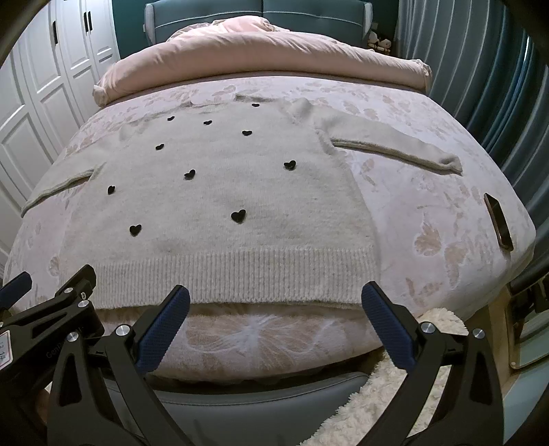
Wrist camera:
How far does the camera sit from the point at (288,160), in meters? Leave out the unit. 0.355
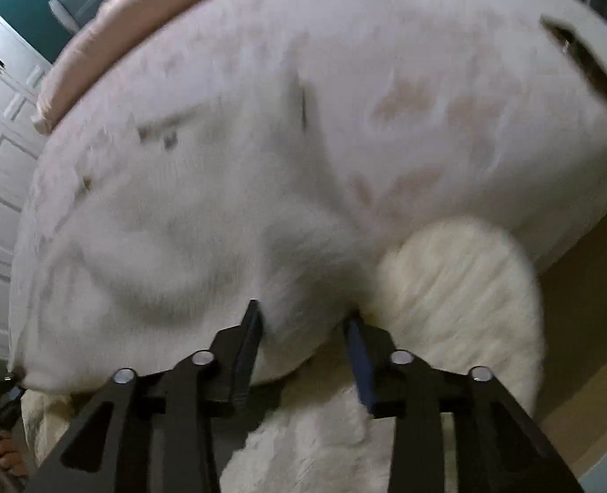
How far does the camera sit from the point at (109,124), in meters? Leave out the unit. 0.399
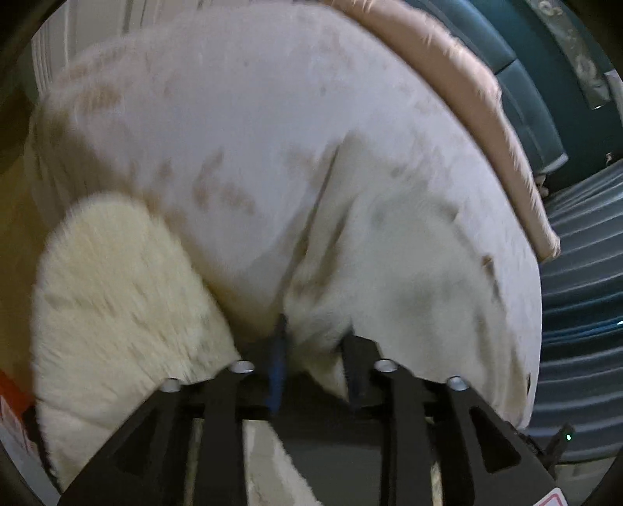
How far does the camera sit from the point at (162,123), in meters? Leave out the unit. 0.143
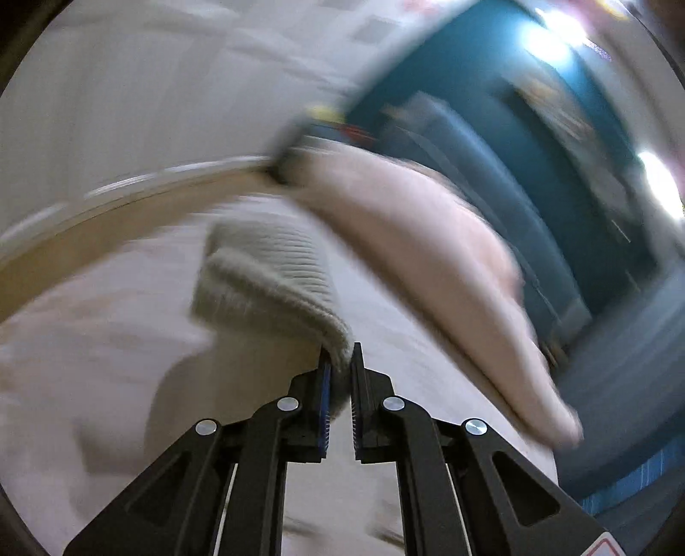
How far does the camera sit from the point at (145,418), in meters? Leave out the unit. 0.166
